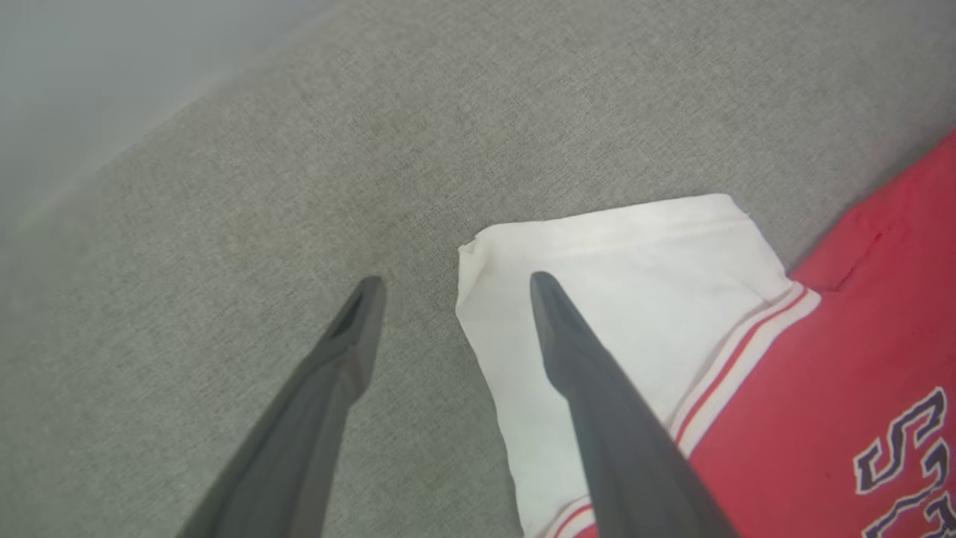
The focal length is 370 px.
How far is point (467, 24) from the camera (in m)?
0.190
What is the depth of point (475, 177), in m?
0.175
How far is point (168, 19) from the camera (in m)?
0.255
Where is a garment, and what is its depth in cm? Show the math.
Location: (665, 267)
Endpoints: (512, 223), (670, 415)
Apparent span = √((670 - 512)² + (415 - 223)²) = 249 px
True span ≈ 11.1 cm
Depth = focal length · true span / apparent span = 370 · 11.1 / 249 = 16.5 cm
